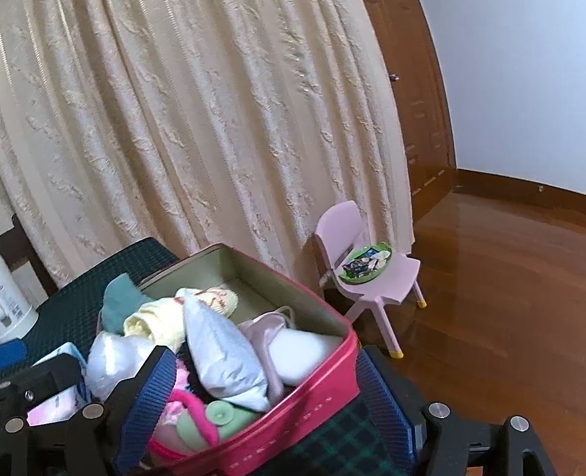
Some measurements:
1. I need to know: is the spot at pixel (408,307) nearer the camera than the spot at pixel (243,283) is?
no
2. distance from camera to the spot at pixel (499,209) in metres? Digits only.
1.78
3. Which sits further from the lens, the spot at pixel (501,402) or the spot at pixel (355,177)?
spot at pixel (355,177)
4. Looking at this photo, what's the depth of the spot at pixel (455,91) in metres? Digits only.
1.80
5. Give the depth of the spot at pixel (173,45) relative to the camera. (in metres) Digits only.
0.66
6. Please give distance of the spot at pixel (455,91) from the spot at pixel (173,45). (in metres) Digits only.
1.96
7. Can you measure the spot at pixel (408,307) to the spot at pixel (499,209) in metres? Digits only.
1.21
8. How far are the spot at pixel (243,283) and the spot at pixel (501,402) from each other in metres? Digits only.
0.99
